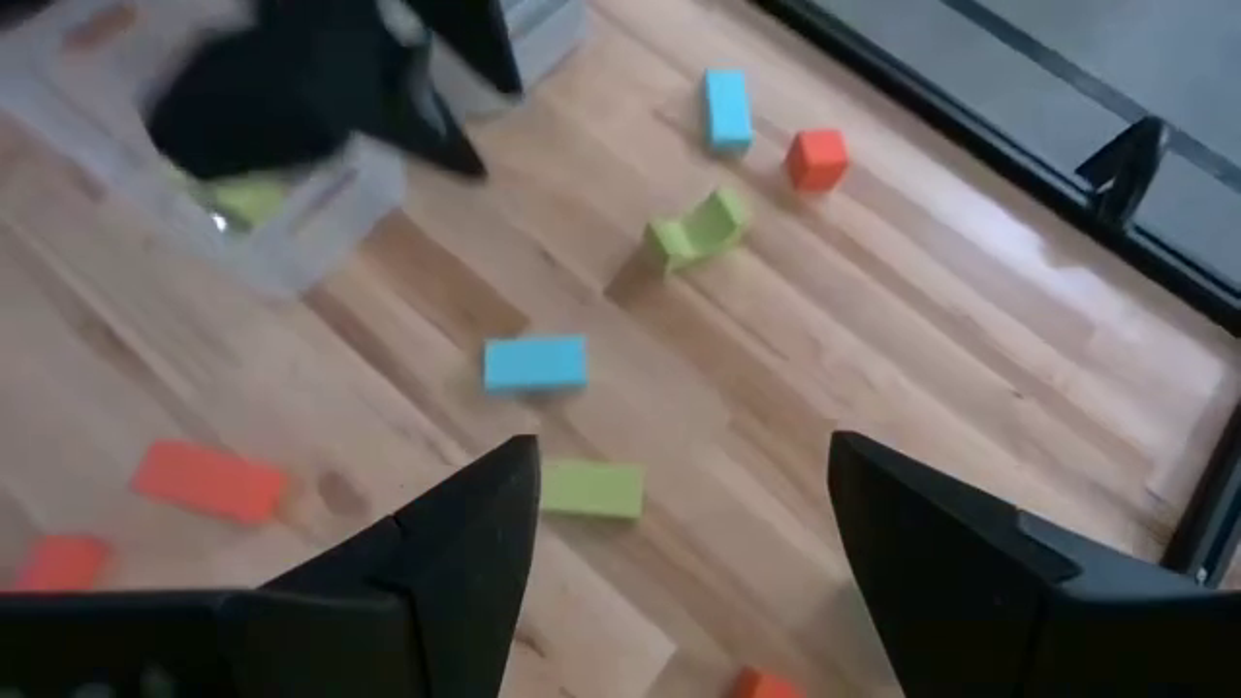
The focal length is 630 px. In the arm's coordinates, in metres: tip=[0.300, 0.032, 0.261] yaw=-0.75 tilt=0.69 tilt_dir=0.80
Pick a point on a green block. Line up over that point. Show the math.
Green block: pixel (588, 487)
Spot straight below the gripper: (641, 535)
Error right in the picture ≈ -0.031 m
Error up in the picture ≈ 0.026 m
Picture right, in the arm's axes = (cos(yaw), sin(yaw)) = (cos(-0.75), sin(-0.75)) = (0.732, -0.682)
Picture up, in the arm's axes = (-sin(yaw), cos(yaw)) = (0.682, 0.732)
Move = error right × picture right + error up × picture up = -0.031 × (0.732, -0.682) + 0.026 × (0.682, 0.732) = (-0.005, 0.040) m
New position = tip + move = (0.300, 0.032) + (-0.005, 0.040) = (0.295, 0.072) m
Length of the move = √((-0.005)² + 0.040²) = 0.040 m
Lined up already (within 0.02 m)? 0.040 ≥ 0.02, so no
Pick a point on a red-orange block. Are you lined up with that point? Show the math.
Red-orange block: pixel (817, 161)
Spot straight below the gripper: (641, 535)
Error right in the picture ≈ 0.119 m
Error up in the picture ≈ 0.245 m
Picture right, in the arm's axes = (cos(yaw), sin(yaw)) = (cos(-0.75), sin(-0.75)) = (0.732, -0.682)
Picture up, in the arm's axes = (-sin(yaw), cos(yaw)) = (0.682, 0.732)
Move = error right × picture right + error up × picture up = 0.119 × (0.732, -0.682) + 0.245 × (0.682, 0.732) = (0.254, 0.098) m
New position = tip + move = (0.300, 0.032) + (0.254, 0.098) = (0.554, 0.130) m
Length of the move = √(0.254² + 0.098²) = 0.272 m
Lined up (within 0.02 m)? 0.272 ≥ 0.02, so no
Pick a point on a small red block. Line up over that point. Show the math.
Small red block: pixel (225, 485)
Spot straight below the gripper: (641, 535)
Error right in the picture ≈ -0.225 m
Error up in the picture ≈ 0.021 m
Picture right, in the arm's axes = (cos(yaw), sin(yaw)) = (cos(-0.75), sin(-0.75)) = (0.732, -0.682)
Picture up, in the arm's axes = (-sin(yaw), cos(yaw)) = (0.682, 0.732)
Move = error right × picture right + error up × picture up = -0.225 × (0.732, -0.682) + 0.021 × (0.682, 0.732) = (-0.150, 0.169) m
New position = tip + move = (0.300, 0.032) + (-0.150, 0.169) = (0.150, 0.201) m
Length of the move = √((-0.150)² + 0.169²) = 0.226 m
Lined up already (within 0.02 m)? 0.226 ≥ 0.02, so no
